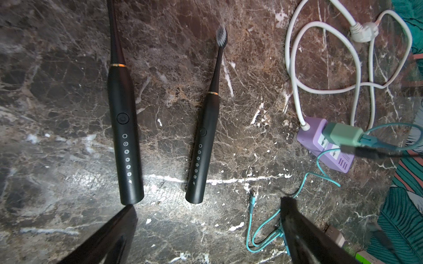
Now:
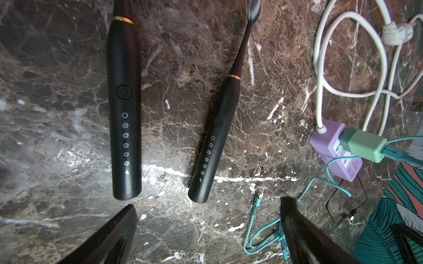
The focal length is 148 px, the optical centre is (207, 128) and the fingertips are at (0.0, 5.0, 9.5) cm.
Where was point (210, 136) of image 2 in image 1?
[198, 144]
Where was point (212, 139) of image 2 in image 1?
[200, 147]
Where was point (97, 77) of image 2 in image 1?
[102, 109]
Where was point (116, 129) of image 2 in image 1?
[119, 148]
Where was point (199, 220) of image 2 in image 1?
[199, 221]
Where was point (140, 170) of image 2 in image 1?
[141, 180]
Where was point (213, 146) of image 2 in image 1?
[201, 153]
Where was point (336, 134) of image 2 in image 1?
[318, 129]
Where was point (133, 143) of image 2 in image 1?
[133, 157]
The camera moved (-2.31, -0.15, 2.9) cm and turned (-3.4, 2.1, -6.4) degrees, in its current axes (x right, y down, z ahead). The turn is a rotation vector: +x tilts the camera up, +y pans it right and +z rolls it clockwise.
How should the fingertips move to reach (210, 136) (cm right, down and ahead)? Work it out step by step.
Same point in image 1: (198, 144)
Lens distortion: small
With the camera's turn undone = (198, 144) rotated by (3.4, -2.1, 6.4) degrees = (191, 134)
Shift in x = 191 - 210 = -19 px
Pixels from centre = 191 - 207 = -16 px
Depth = (focal length · move right - pixels from centre · move ahead) / shift = (148 · (-2.31) - (-16) · 2.9) / (-19) = (-341.88 - (-46.4)) / (-19) = -295.48 / (-19) = 15.6 cm
Right of the camera = (x - centre x) · depth / focal length = (210 - 207) · 15.6 / 148 = 0.3 cm
Down from the camera = (y - centre y) · depth / focal length = (136 - 128) · 15.6 / 148 = 0.8 cm
Offset = (right, down, depth) - fingertips = (0.3, 0.8, 15.6) - (0.0, 5.0, 9.5) = (0.3, -4.2, 6.1) cm
Between the fingers? no
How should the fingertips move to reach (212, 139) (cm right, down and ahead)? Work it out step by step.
Same point in image 1: (200, 147)
Lens distortion: small
With the camera's turn undone = (200, 147) rotated by (3.4, -2.1, 6.4) degrees = (193, 137)
Shift in x = 193 - 212 = -19 px
Pixels from centre = 193 - 207 = -14 px
Depth = (focal length · move right - pixels from centre · move ahead) / shift = (148 · (-2.31) - (-14) · 2.9) / (-19) = (-341.88 - (-40.6)) / (-19) = -301.28 / (-19) = 15.9 cm
Right of the camera = (x - centre x) · depth / focal length = (212 - 207) · 15.9 / 148 = 0.5 cm
Down from the camera = (y - centre y) · depth / focal length = (139 - 128) · 15.9 / 148 = 1.2 cm
Offset = (right, down, depth) - fingertips = (0.5, 1.2, 15.9) - (0.0, 5.0, 9.5) = (0.5, -3.8, 6.4) cm
Between the fingers? no
